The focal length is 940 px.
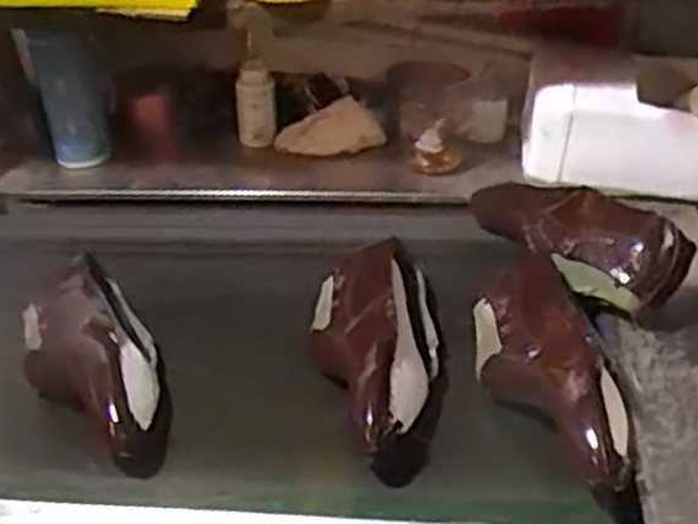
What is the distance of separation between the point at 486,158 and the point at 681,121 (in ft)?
0.762

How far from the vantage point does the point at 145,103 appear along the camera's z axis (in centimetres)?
117.9

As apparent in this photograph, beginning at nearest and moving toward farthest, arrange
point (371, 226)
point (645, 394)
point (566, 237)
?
point (645, 394)
point (566, 237)
point (371, 226)

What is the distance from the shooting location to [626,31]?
119.0cm

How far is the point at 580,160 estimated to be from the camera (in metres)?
1.072

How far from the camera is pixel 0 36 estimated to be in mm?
1033

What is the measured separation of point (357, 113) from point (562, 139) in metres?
0.249

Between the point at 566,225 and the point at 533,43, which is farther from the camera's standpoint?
the point at 533,43

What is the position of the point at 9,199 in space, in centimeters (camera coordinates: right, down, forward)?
(-40.3, -7.4, 110.9)

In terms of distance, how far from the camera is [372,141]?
1161mm

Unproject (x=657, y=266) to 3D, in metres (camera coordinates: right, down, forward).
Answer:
(0.285, 0.004, 0.872)

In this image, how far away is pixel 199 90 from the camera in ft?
3.981

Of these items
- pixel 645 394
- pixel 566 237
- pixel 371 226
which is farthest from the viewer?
pixel 371 226

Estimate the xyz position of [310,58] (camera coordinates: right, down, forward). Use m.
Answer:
(-0.050, -0.267, 1.233)

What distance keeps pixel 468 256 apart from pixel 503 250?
0.037m

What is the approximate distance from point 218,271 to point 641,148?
19.38 inches

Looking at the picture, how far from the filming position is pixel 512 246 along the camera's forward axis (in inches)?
39.93

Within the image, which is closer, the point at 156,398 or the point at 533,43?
the point at 156,398

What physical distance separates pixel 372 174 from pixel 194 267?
0.808 feet

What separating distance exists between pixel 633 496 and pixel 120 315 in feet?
1.674

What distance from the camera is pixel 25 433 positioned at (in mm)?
890

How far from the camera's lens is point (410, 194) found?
1108 mm

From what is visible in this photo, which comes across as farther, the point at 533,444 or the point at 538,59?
the point at 538,59
